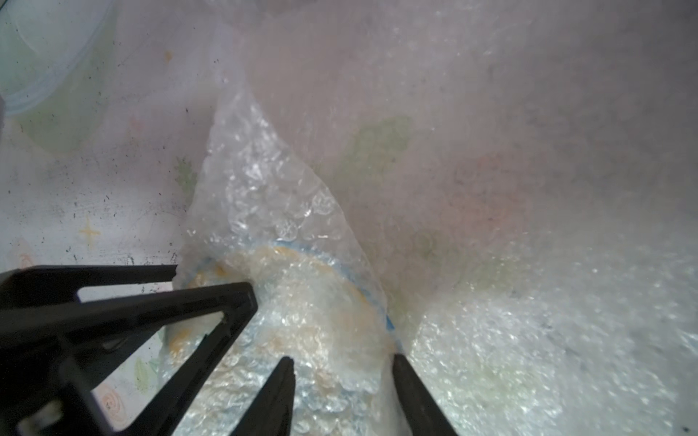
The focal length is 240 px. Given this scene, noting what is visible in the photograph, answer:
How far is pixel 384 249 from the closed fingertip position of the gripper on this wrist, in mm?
66

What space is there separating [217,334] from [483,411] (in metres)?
0.15

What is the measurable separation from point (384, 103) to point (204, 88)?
0.13m

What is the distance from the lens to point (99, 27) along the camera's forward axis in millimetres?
194

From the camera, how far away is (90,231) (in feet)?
0.77

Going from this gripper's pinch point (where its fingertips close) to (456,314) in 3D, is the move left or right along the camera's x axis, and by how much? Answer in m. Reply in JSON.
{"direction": "right", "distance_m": 0.062}

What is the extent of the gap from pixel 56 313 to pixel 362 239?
0.12 meters

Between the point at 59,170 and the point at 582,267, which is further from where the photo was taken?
the point at 59,170

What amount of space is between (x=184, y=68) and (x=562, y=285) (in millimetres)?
261

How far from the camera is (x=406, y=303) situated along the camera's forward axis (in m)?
0.14

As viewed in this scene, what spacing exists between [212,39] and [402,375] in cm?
21.1

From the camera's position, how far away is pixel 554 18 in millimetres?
107

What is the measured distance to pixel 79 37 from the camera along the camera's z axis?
20.3cm

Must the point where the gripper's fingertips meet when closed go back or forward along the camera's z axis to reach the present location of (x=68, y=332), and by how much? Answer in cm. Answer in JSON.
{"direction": "back", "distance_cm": 2.1}

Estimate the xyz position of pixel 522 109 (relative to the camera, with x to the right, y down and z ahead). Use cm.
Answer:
(8.5, -5.1, 11.5)

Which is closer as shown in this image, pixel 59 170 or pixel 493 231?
pixel 493 231

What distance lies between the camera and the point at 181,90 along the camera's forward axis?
0.579 ft

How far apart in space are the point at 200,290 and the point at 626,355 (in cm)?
20.1

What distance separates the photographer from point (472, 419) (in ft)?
0.46

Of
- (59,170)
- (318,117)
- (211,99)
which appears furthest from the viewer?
(59,170)

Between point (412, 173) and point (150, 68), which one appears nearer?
point (412, 173)

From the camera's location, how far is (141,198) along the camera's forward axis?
20.5cm

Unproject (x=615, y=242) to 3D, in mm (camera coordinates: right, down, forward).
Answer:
(123, 7, 110)

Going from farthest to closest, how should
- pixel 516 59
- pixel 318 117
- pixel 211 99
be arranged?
pixel 211 99
pixel 318 117
pixel 516 59

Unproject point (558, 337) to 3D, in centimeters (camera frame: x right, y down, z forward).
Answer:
(10.8, 5.2, 12.2)

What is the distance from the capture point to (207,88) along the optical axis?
17.0 cm

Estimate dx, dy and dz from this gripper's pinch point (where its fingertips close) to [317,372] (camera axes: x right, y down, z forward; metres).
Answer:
(-0.015, 0.029, 0.047)
